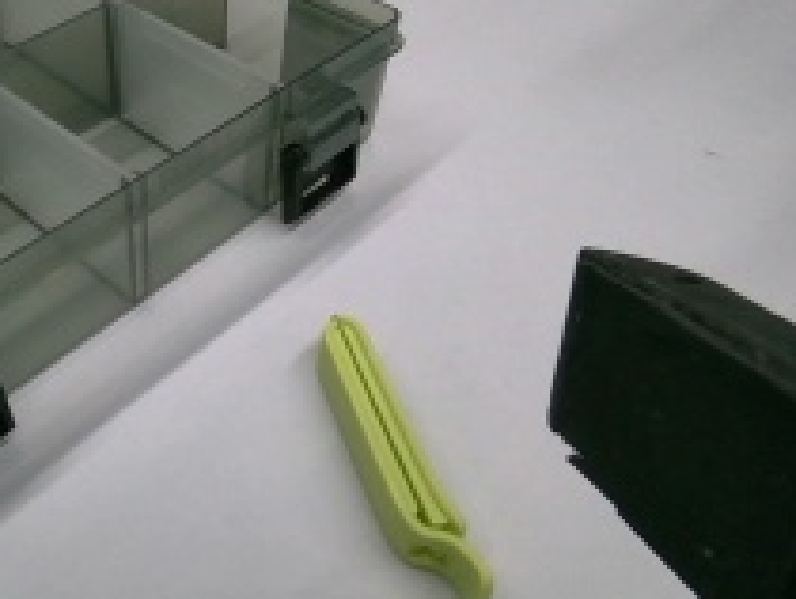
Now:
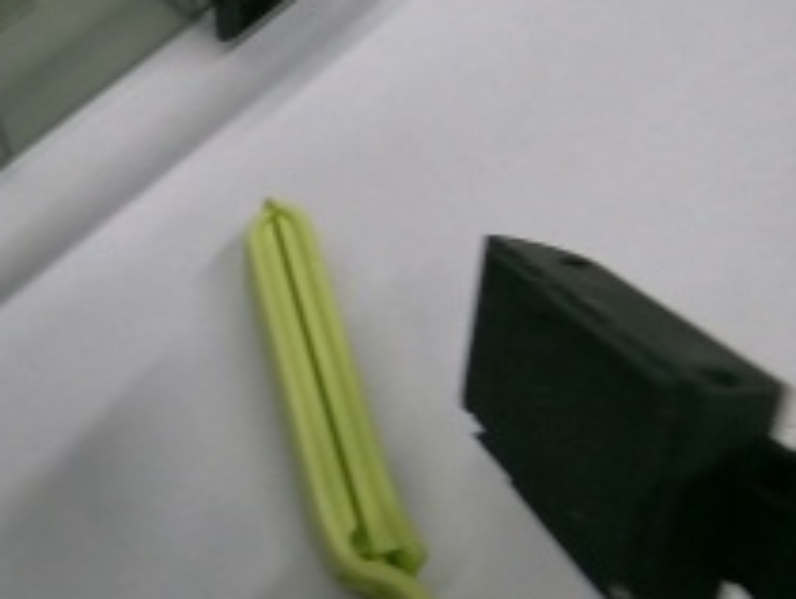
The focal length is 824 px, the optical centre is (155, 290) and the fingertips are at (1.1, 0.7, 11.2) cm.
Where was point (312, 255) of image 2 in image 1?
[369, 350]
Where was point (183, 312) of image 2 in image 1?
[274, 394]
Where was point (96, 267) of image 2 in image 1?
[210, 366]
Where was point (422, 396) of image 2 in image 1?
[449, 443]
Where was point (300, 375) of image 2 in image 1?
[370, 420]
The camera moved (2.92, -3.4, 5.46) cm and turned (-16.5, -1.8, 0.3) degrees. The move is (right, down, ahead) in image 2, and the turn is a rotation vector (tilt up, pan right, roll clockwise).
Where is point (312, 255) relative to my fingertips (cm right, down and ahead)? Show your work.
Same point in image 1: (369, 350)
Lens distortion: small
With the camera's turn undone = (369, 350) rotated by (16.5, 1.8, -0.3) degrees = (402, 108)
Shift in y = 108 − 255 = -147 px
Pixels from centre = 108 − 290 = -182 px
Depth = (focal length × move down − pixels from centre × move ahead) ÷ shift = (824 × (-3.4) − (-182) × 5.46) ÷ (-147) = (-2801.6 − (-993.72)) ÷ (-147) = -1807.88 ÷ (-147) = 12.3 cm
Right of the camera = (x − centre x) × depth ÷ focal length = (312 − 155) × 12.3 ÷ 824 = 2.3 cm
Down from the camera = (y − centre y) × depth ÷ focal length = (255 − 290) × 12.3 ÷ 824 = -0.5 cm
Offset = (right, down, depth) − fingertips = (2.3, -0.5, 12.3) − (1.1, 0.7, 11.2) = (1.2, -1.2, 1.1) cm
If I closed now, would that point be between the fingertips? maybe
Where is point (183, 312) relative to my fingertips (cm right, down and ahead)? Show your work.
Same point in image 1: (274, 394)
Lens distortion: small
With the camera's turn undone = (274, 394) rotated by (16.5, 1.8, -0.3) degrees = (301, 154)
Shift in y = 154 − 312 = -158 px
Pixels from centre = 154 − 290 = -136 px
Depth = (focal length × move down − pixels from centre × move ahead) ÷ shift = (824 × (-3.4) − (-136) × 5.46) ÷ (-158) = (-2801.6 − (-742.56)) ÷ (-158) = -2059.04 ÷ (-158) = 13.0 cm
Right of the camera = (x − centre x) × depth ÷ focal length = (183 − 155) × 13.0 ÷ 824 = 0.4 cm
Down from the camera = (y − centre y) × depth ÷ focal length = (312 − 290) × 13.0 ÷ 824 = 0.3 cm
Offset = (right, down, depth) − fingertips = (0.4, 0.3, 13.0) − (1.1, 0.7, 11.2) = (-0.7, -0.4, 1.8) cm
If I closed now, would that point be between the fingertips? no
